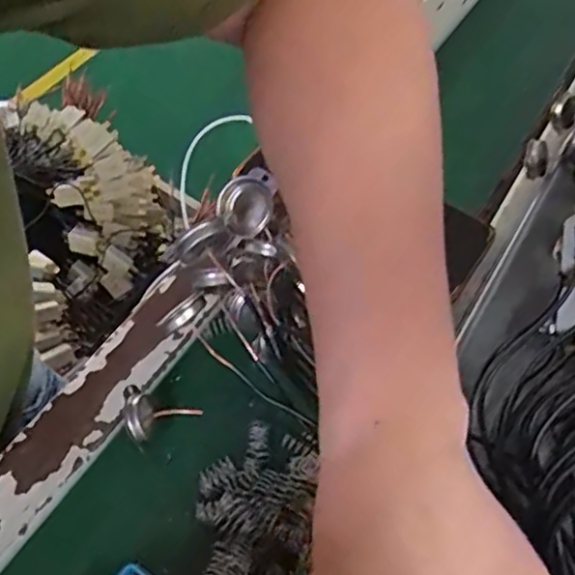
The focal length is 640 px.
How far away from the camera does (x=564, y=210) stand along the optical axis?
0.416 metres

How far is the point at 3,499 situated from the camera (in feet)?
0.987

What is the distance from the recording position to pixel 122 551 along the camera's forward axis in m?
0.339

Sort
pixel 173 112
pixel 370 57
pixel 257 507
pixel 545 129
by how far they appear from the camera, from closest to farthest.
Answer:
pixel 370 57 → pixel 257 507 → pixel 545 129 → pixel 173 112

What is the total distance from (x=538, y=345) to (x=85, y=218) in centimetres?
60.1

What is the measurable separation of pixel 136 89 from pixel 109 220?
0.209 meters

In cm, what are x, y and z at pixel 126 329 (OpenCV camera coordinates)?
(-9.3, 2.4, 36.2)

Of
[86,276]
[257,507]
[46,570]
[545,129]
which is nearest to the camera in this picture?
[257,507]

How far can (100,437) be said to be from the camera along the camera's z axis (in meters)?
0.326

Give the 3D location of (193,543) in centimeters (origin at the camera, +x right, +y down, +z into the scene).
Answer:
(-5.0, 13.5, 33.4)

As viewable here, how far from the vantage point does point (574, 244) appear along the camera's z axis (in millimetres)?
318

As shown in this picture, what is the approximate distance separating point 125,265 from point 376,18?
58.1 centimetres

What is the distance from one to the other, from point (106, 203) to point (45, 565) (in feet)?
1.796

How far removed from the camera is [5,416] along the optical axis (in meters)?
0.355

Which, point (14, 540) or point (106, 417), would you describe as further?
point (106, 417)

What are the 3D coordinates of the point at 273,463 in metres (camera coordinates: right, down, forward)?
(-0.008, 0.090, 0.326)

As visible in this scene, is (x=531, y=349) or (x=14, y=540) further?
(x=531, y=349)

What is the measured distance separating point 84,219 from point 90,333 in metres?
0.147

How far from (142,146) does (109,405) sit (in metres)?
0.662

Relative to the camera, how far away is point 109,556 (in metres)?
0.338

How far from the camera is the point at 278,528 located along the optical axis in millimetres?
298

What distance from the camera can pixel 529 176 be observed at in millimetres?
468
